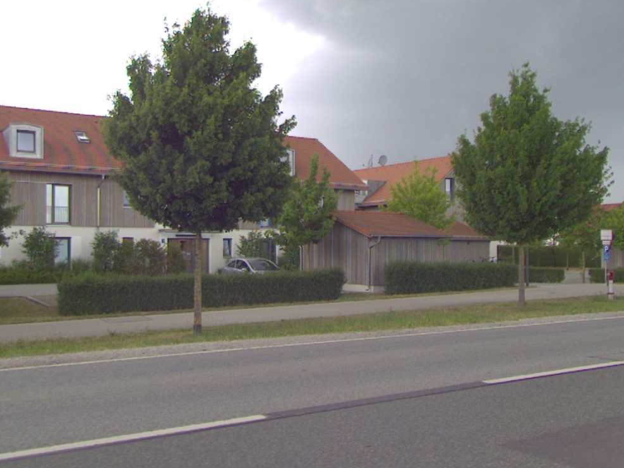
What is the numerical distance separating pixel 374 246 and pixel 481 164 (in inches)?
285

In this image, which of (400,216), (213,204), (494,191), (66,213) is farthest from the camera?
(66,213)

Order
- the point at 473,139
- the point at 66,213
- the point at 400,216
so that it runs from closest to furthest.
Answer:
the point at 473,139 < the point at 400,216 < the point at 66,213

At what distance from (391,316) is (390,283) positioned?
33.2 ft

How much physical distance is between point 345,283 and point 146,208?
16.4m

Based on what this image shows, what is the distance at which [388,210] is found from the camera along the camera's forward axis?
31633 millimetres

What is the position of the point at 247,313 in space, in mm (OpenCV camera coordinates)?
(-1894, 2238, 18053)

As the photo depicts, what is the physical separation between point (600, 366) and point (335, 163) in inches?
1548

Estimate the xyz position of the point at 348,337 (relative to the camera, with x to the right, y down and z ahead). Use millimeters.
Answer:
(575, 1680, 10701)

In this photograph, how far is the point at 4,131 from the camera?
31.6 metres

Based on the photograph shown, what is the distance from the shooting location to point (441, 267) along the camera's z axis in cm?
2773

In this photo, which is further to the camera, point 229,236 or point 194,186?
point 229,236

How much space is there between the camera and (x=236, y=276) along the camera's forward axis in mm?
21536

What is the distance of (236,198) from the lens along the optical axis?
14.7m

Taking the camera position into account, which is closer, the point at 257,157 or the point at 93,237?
the point at 257,157

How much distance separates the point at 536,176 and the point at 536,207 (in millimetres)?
1131

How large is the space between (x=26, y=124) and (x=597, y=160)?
26.8 meters

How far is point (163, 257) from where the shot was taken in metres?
33.9

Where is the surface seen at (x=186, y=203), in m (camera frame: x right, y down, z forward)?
(-2.65, -0.63, 12.78)

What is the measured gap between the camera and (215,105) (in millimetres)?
12651

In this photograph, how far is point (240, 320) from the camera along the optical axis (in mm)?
16165

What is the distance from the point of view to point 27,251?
29825mm

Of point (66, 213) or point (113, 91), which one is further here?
point (66, 213)
